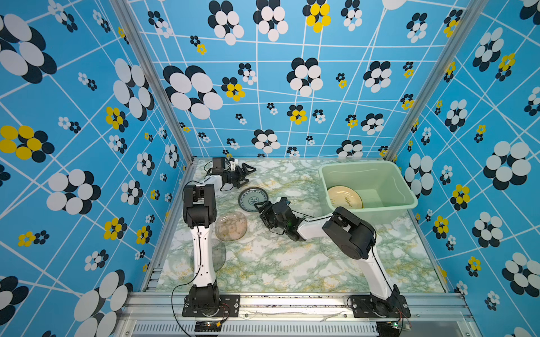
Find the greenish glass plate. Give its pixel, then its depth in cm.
(218, 253), 87.9 cm
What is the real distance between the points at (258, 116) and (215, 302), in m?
0.83
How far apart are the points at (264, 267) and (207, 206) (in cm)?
37.4
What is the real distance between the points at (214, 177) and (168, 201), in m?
0.40
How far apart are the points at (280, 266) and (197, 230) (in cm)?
38.4
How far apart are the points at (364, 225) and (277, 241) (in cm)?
43.8
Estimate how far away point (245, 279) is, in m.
0.81
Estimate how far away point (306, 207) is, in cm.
102.6
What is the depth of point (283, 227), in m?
0.82
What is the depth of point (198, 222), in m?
0.66
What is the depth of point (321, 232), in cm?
64.5
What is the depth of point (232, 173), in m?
1.00
